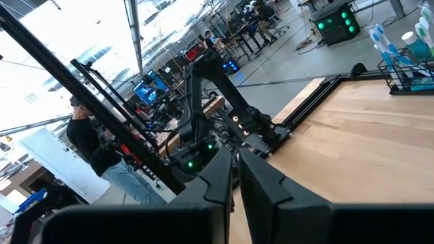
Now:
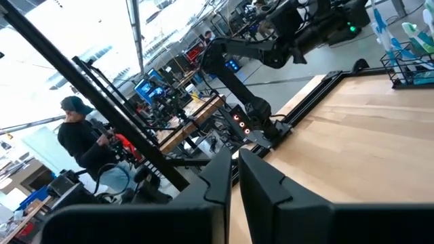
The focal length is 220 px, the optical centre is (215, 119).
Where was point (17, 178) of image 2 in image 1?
[17, 180]
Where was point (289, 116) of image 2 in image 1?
[288, 120]
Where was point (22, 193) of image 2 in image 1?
[21, 195]
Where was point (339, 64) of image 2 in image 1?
[338, 64]
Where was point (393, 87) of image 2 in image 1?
[390, 93]
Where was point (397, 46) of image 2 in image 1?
[394, 52]
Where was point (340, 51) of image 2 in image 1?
[339, 52]
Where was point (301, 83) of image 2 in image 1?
[300, 84]
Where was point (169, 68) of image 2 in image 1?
[168, 68]
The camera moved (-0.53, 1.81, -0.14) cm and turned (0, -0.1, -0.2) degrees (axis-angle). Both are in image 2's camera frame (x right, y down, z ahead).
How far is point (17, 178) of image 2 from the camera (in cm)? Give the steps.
In image 1: (17, 180)
Lens distortion: small
Corrected for the turn = (17, 180) rotated by (0, 0.1, 0.2) degrees = (17, 179)
Parallax in y = 179 - 178 = 1 px, too small to triangulate
Depth by eye ~ 468.9 cm
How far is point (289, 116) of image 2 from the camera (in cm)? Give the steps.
In image 1: (288, 120)
Lens distortion: small
Corrected for the turn = (288, 120) rotated by (0, 0.1, 0.2) degrees = (288, 120)
Parallax in y = 120 - 116 = 4 px, too small to triangulate
Depth by eye ~ 86.6 cm
